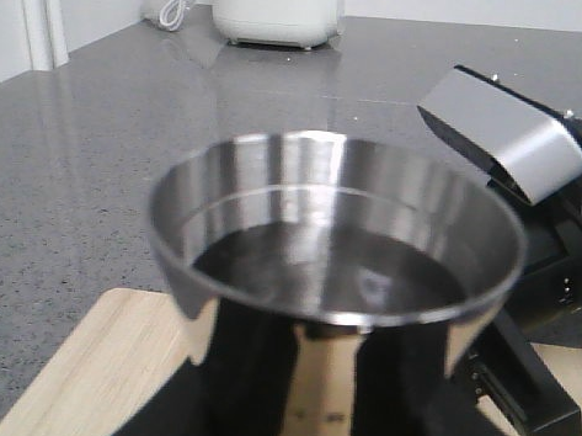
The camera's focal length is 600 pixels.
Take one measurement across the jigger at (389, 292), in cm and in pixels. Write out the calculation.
Physical size: about 4.9 cm
Endpoints: (190, 356), (524, 250)
Apparent size = sqrt((524 - 190)^2 + (356 - 250)^2) = 350 px
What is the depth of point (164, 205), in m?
0.085
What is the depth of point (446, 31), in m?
1.145
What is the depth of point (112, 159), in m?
0.532
